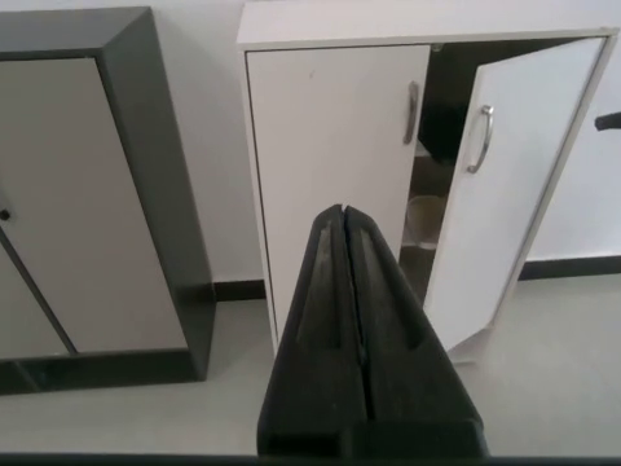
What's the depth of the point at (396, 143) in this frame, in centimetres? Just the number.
62.0
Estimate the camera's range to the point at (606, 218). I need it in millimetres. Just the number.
1074
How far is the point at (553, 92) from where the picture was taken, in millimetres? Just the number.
572
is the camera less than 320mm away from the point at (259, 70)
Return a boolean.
false
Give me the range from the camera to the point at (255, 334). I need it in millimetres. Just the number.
1072
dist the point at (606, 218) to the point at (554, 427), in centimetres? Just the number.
54.2
